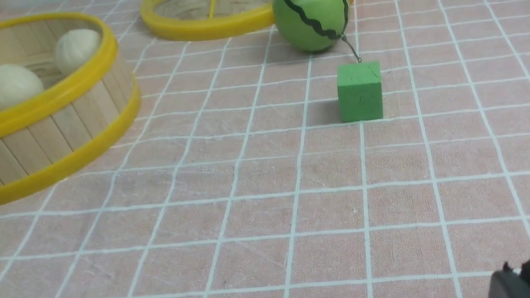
If the basket seen at 59,129 were nudged toward the picture's centre line, which way would it travel, right or left?
right
With a gradient filter shading the upper part of the frame, which of the green ball or the green cube seen at 359,77 receives heavier shading?
the green ball
Poking the basket seen at 59,129 so it moves toward the image's vertical centre line: right or left side?
left
